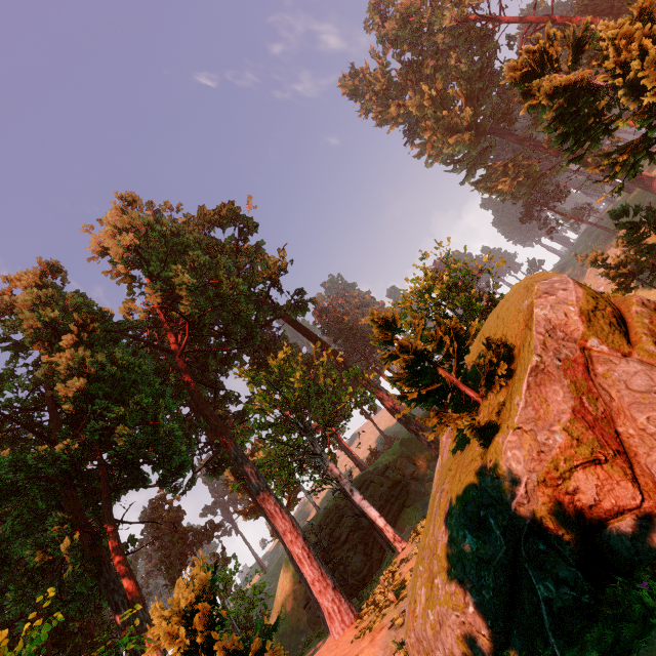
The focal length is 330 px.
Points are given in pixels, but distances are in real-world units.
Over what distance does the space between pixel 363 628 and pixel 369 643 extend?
2.41 m

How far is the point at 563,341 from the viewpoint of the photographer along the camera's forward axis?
6387 mm

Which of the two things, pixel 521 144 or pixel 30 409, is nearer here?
pixel 30 409

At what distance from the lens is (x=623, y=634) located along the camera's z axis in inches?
145

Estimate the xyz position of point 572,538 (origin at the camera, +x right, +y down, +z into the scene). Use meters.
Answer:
(3.77, 3.25, 5.05)

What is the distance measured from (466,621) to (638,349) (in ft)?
19.1

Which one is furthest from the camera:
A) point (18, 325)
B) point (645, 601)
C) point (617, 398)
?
point (18, 325)

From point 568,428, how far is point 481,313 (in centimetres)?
2584

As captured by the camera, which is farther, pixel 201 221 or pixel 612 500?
pixel 201 221

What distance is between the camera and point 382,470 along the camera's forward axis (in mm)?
37312

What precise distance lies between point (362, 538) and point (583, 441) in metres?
31.9

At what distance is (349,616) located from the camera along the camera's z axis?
48.2ft

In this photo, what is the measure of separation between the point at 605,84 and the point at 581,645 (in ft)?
69.1

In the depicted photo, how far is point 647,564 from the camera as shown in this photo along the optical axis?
4.45 metres

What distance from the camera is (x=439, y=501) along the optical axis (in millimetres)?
7738

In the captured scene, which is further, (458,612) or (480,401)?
(480,401)

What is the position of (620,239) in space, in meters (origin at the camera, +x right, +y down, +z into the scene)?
(29.08, -8.81, 32.59)

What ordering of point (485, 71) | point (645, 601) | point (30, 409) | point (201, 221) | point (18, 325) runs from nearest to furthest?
1. point (645, 601)
2. point (30, 409)
3. point (18, 325)
4. point (201, 221)
5. point (485, 71)

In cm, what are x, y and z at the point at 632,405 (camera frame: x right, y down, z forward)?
(502, 127, 540)

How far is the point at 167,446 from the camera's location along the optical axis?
17.8m

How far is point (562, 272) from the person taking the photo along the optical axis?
69500mm

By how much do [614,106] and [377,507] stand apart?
34519mm

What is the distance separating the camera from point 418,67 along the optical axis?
62.4m
